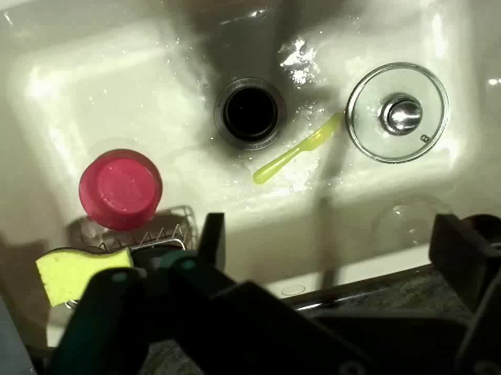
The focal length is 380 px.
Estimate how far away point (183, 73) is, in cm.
58.5
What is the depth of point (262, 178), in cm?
63.4
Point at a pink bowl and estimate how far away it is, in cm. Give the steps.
Pixel: (121, 190)
Edges: (82, 174), (157, 204)
Apparent size = sqrt((157 - 82)^2 + (204 - 174)^2) = 81 px
True size: about 12.5 cm
Depth = focal length * true size / apparent size = 380 * 12.5 / 81 = 58.6 cm
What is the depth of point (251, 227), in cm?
62.8
